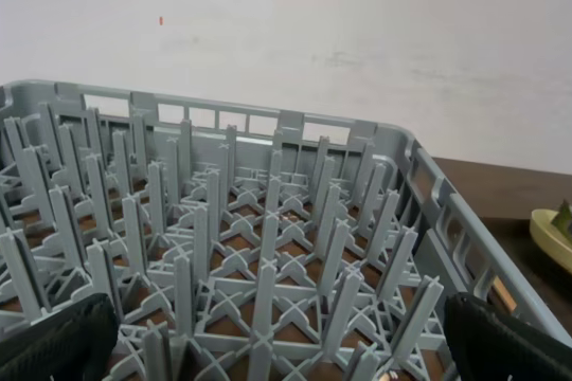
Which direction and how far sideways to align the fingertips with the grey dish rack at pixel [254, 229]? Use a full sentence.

Taken left-right from the claw, the grey dish rack at pixel [254, 229] is located 0.9 inches to the left.

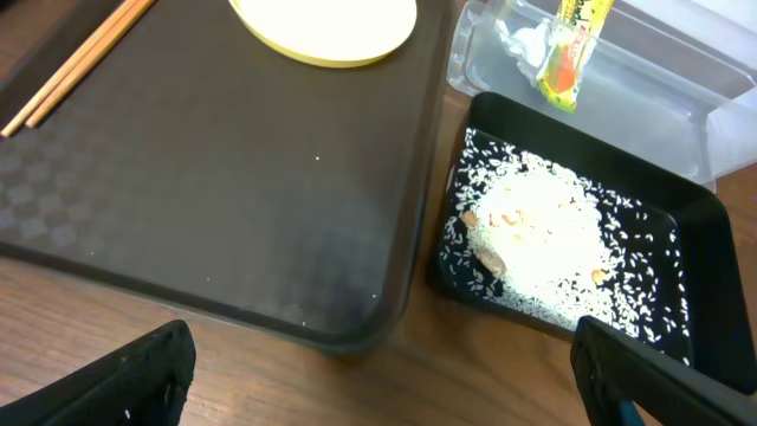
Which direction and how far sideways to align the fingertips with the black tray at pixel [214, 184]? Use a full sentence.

Taken left-right from the claw, the black tray at pixel [214, 184] is located 4.6 inches to the left.

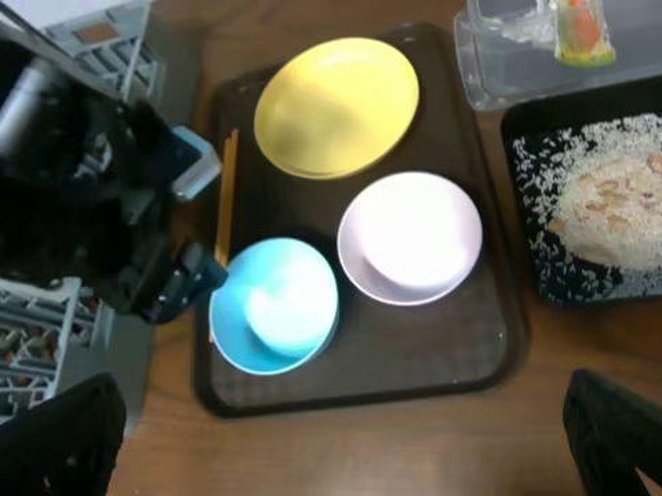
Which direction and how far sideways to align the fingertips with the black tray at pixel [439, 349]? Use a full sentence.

Taken left-right from the claw, the black tray at pixel [439, 349] is located 3.4 inches to the right.

